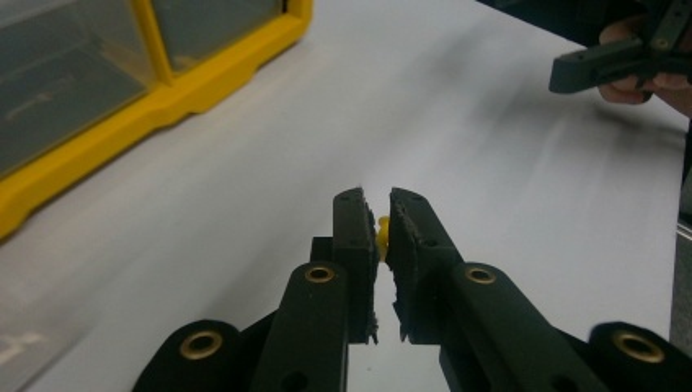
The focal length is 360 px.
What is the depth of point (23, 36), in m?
0.146
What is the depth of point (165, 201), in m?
0.202
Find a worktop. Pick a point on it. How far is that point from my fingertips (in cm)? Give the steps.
Where the fingertips would meet: pixel (376, 219), depth ≈ 11.4 cm
Worktop: pixel (505, 188), depth ≈ 24.4 cm
Forward = object depth − fingertip depth = 24.4 − 11.4 = 13.0 cm
Right of the fingertips ≈ 10.0 cm
Down from the fingertips ≈ -1.3 cm
Distance = √(forward² + right² + down²) = √(13.0² + 10.0² + (-1.3)²) = 16.5 cm
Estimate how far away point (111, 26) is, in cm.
17.4
